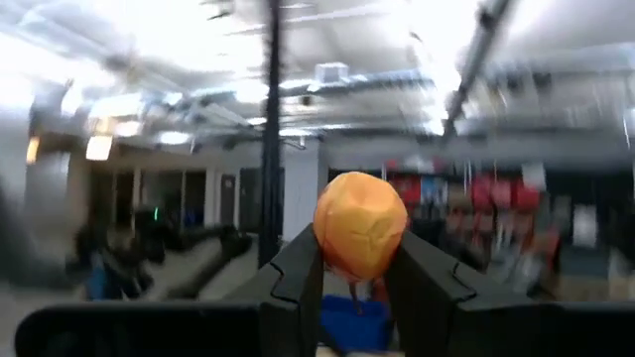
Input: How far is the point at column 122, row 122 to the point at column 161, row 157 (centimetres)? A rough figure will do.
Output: Somewhere around 79 cm.
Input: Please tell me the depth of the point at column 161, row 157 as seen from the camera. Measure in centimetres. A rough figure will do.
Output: The depth is 518 cm.
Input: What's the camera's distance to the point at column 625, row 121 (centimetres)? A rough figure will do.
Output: Approximately 389 cm.
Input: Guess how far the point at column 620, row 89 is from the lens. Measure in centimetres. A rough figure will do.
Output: 342 cm from the camera.
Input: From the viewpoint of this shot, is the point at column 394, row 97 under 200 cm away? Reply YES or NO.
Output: NO
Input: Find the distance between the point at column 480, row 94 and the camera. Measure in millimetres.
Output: 3746 mm or so.
